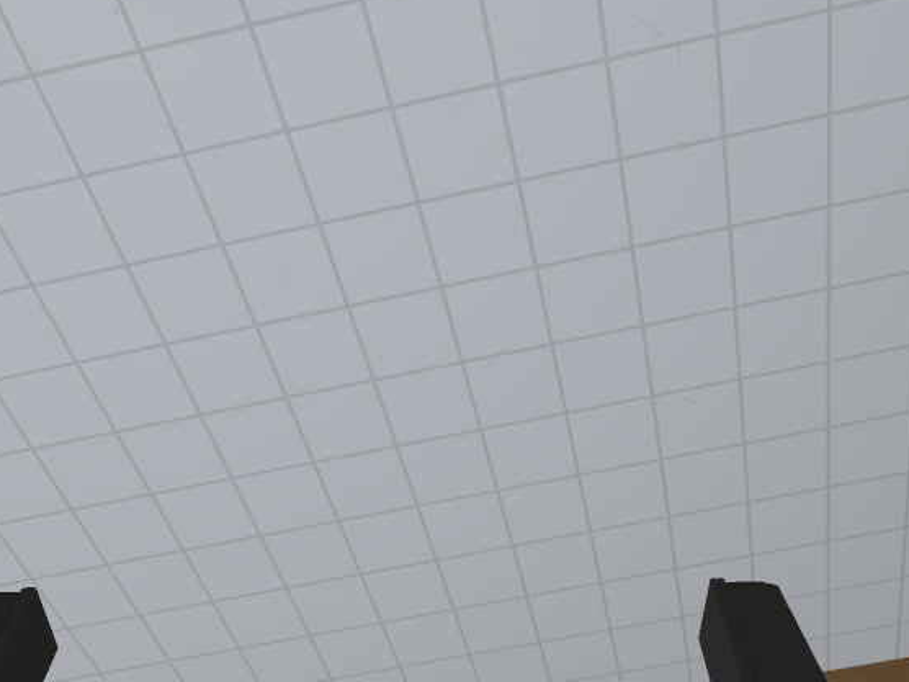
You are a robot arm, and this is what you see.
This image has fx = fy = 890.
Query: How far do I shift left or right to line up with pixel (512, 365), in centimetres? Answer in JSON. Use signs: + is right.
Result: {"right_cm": 3.8}
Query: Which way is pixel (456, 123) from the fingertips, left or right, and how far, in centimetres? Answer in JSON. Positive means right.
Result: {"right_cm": 0.9}
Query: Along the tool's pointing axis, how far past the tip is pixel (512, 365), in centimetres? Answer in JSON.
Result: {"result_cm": 32.3}
